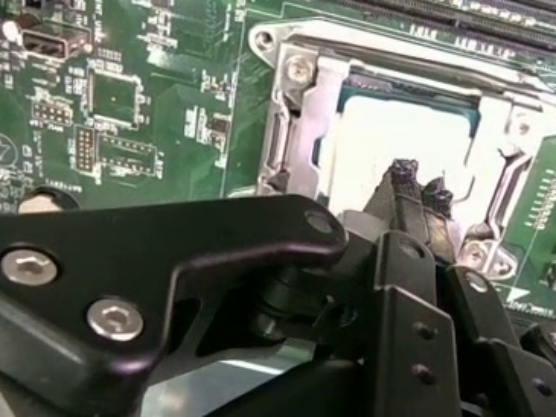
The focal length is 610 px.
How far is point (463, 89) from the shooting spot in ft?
0.580

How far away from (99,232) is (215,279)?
0.71 inches

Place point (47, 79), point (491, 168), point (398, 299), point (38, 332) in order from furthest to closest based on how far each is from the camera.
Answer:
point (47, 79), point (491, 168), point (398, 299), point (38, 332)

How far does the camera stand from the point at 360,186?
7.60 inches

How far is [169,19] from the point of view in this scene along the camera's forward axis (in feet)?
0.625

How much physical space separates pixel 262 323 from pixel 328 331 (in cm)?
1.2

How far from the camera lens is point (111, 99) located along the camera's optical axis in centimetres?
20.6

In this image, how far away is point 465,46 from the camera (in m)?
0.174

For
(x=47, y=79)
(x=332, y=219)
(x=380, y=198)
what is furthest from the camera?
(x=47, y=79)

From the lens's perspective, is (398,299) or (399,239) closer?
(398,299)

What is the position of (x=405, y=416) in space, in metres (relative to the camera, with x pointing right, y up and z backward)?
(0.015, -0.025, -0.069)

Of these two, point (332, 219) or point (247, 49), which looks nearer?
point (332, 219)

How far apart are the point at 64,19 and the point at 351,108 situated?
0.092m

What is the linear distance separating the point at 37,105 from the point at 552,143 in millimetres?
168

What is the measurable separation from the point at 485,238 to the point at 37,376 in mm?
158

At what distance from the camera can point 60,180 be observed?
0.224 meters

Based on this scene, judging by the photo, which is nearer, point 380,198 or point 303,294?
point 303,294

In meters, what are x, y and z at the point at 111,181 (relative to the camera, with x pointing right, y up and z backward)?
(-0.057, 0.009, -0.220)

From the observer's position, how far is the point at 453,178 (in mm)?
186

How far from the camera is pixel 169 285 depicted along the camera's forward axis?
0.083 metres

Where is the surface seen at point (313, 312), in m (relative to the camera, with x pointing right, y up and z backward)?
(0.006, -0.019, -0.108)

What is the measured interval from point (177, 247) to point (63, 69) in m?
0.136

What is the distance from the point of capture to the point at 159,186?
21.7cm
